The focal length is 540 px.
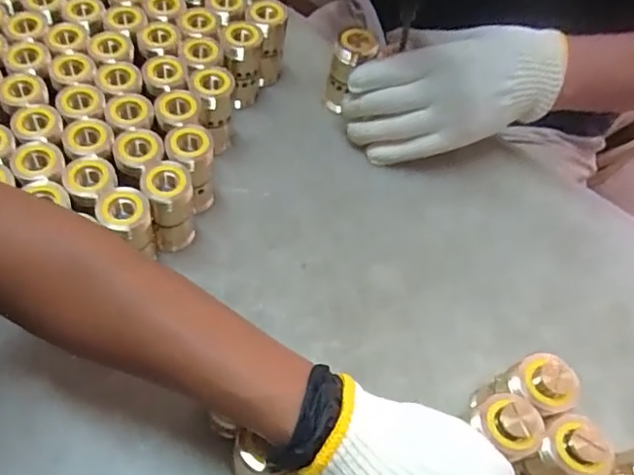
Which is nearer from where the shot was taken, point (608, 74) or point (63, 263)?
point (63, 263)

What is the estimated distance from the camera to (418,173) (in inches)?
22.24

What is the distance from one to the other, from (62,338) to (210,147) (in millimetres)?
216

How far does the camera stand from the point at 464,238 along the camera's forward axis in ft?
1.725

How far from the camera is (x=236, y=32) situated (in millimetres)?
527

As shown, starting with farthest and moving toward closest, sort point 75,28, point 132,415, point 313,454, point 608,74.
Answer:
point 608,74 > point 75,28 > point 132,415 > point 313,454

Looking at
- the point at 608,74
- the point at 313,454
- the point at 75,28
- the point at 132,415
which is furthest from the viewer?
the point at 608,74

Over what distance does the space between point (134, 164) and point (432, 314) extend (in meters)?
0.275

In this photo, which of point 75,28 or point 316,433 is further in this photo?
point 75,28

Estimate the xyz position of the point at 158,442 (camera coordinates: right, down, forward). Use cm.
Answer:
(-11.4, 14.8, 36.8)

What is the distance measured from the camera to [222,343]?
27.9cm

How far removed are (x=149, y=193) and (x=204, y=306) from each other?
0.493 ft

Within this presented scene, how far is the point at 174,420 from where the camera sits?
380mm

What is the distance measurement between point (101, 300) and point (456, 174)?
39.9cm

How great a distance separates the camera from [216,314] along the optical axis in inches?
11.34

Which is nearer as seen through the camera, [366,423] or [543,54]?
[366,423]

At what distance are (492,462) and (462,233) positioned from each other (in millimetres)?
272

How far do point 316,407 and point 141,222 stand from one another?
20.4 cm

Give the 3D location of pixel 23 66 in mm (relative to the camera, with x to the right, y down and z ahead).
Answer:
(-255, -148, 454)

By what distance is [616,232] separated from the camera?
55.9 cm

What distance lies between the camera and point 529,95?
53.4 centimetres

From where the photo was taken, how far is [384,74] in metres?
0.517

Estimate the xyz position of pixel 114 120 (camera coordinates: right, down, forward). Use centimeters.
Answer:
(-16.9, -9.7, 44.2)
